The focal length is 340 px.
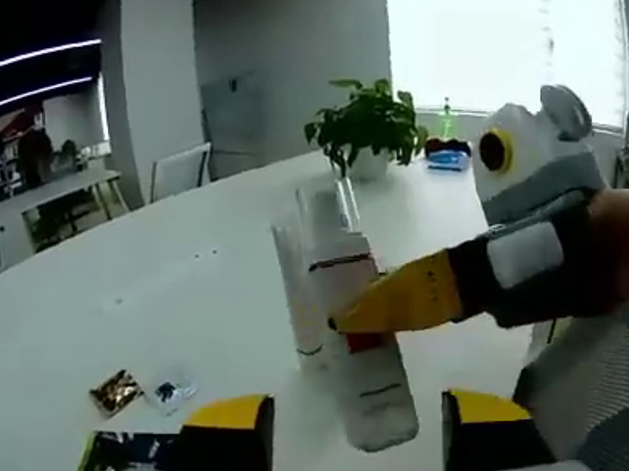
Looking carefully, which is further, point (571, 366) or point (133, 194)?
point (133, 194)

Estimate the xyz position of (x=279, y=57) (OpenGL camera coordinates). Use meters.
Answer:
(-0.356, 1.697, -2.933)

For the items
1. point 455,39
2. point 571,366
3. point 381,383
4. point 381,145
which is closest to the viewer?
point 381,383

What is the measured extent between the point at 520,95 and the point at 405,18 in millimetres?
1043

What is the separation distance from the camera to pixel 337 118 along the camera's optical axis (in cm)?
104.1

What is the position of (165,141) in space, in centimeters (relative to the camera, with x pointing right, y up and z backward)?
(-135.2, 84.4, -278.2)

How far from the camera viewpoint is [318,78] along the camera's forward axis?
9.138 feet

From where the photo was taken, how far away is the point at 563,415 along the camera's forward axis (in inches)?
8.60

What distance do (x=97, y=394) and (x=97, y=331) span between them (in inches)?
6.06

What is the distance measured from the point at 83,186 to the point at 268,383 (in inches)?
94.82

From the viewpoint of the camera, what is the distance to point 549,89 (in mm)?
158

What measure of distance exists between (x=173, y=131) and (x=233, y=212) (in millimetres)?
2339

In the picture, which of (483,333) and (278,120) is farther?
(278,120)

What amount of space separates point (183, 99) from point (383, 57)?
5.915ft

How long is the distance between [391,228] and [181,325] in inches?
18.63

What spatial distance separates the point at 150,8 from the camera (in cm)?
223.6

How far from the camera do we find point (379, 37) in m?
2.33

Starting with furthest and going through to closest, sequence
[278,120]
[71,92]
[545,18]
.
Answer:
[71,92], [278,120], [545,18]

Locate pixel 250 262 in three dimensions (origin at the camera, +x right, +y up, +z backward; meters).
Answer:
(-0.123, -0.051, -0.646)

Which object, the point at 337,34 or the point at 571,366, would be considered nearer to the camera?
the point at 571,366

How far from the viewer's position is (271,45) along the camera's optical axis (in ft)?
9.62

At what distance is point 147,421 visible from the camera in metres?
0.30

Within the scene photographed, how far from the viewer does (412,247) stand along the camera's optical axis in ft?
2.09
